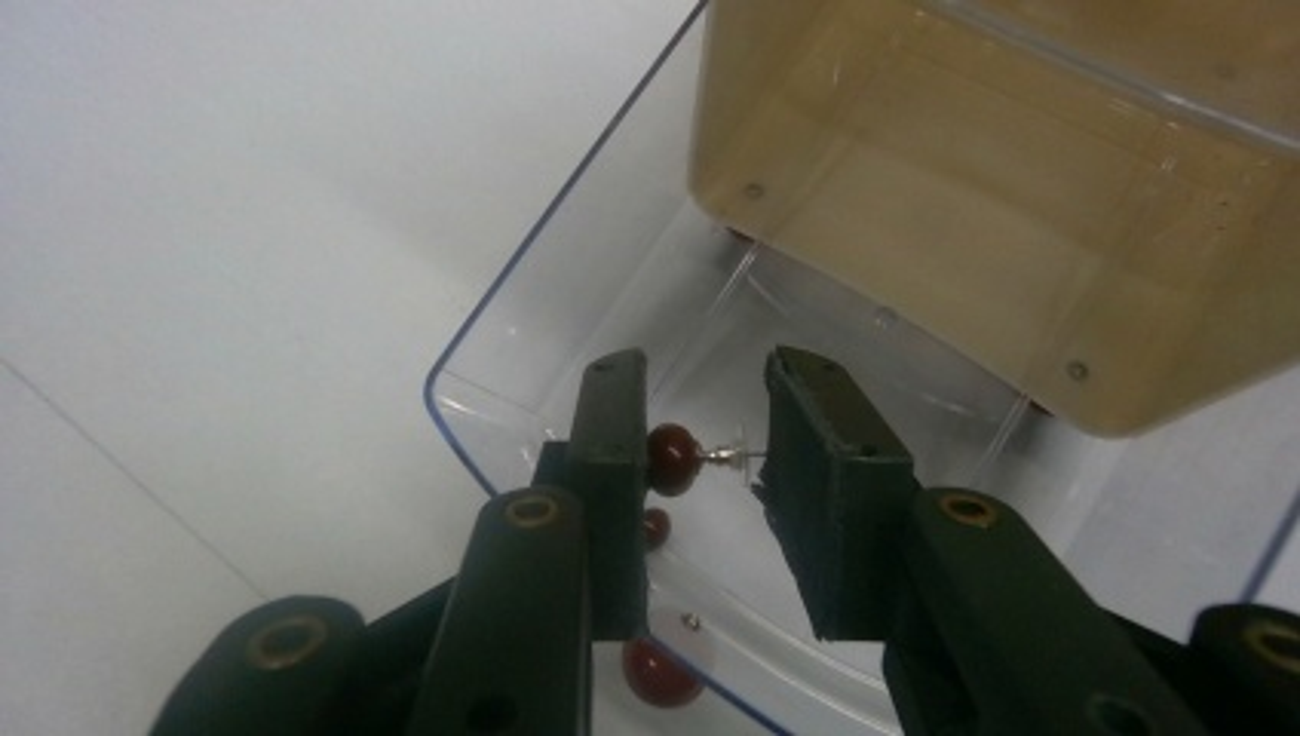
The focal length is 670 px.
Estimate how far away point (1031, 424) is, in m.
0.178
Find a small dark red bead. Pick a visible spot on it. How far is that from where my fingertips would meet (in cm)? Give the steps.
Where the fingertips would meet: pixel (701, 406), depth ≈ 11.2 cm
Small dark red bead: pixel (666, 682), depth ≈ 12.2 cm
Forward = object depth - fingertip depth = 12.2 - 11.2 = 1.0 cm
Right of the fingertips ≈ -0.6 cm
Down from the fingertips ≈ 5.1 cm
Straight-line distance = sqrt(forward^2 + right^2 + down^2) = sqrt(1.0^2 + (-0.6)^2 + 5.1^2) = 5.2 cm
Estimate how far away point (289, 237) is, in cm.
20.2
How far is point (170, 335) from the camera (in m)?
0.188
